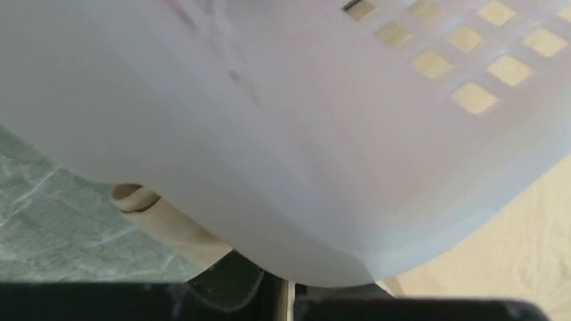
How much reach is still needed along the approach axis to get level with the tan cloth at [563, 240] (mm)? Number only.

141

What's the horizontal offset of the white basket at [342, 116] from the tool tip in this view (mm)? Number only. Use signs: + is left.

-13

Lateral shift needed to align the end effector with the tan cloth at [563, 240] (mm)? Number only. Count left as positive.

-265

